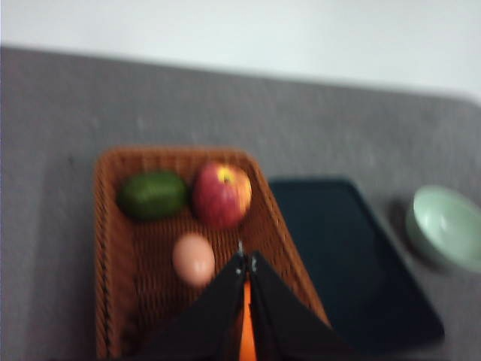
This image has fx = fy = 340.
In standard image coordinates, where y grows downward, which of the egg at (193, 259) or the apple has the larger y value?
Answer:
The egg
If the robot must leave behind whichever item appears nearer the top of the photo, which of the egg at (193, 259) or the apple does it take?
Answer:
The egg
